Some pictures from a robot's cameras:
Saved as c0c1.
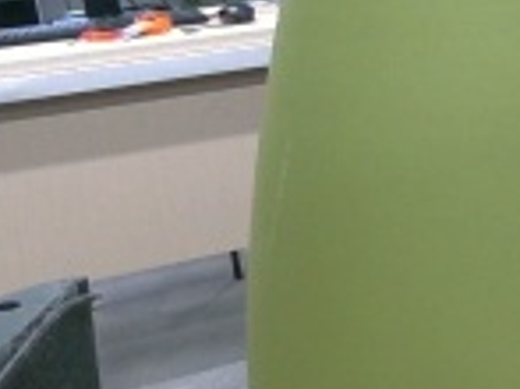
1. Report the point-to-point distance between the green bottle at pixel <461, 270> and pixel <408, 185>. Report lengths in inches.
Looks like 0.5in.
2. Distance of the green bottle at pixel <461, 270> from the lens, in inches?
It's about 3.9in away.
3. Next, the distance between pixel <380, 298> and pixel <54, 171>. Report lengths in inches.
52.8in or so.
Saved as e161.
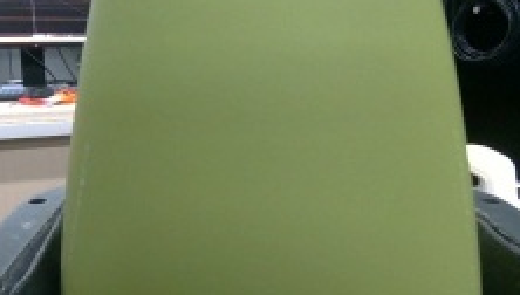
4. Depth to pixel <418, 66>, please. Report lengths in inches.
About 2.7in from the camera.
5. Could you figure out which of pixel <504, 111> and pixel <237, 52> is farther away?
Looks like pixel <504, 111>.
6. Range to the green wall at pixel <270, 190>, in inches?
I'd estimate 2.5in.
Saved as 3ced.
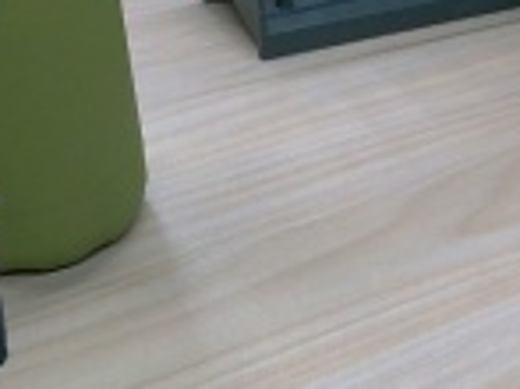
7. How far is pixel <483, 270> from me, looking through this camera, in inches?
Pixel <483, 270> sits about 8.9in away.
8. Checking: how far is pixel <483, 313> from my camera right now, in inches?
It's roughly 8.4in from the lens.
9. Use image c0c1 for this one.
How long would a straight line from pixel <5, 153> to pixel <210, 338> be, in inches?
Straight line: 29.9in.
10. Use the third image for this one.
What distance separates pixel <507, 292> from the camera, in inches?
About 8.6in.
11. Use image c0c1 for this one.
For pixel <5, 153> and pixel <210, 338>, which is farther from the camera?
I'd go with pixel <210, 338>.
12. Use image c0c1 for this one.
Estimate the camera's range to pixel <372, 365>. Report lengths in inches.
Somewhere near 4.1in.
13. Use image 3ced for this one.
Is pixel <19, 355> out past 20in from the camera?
No.
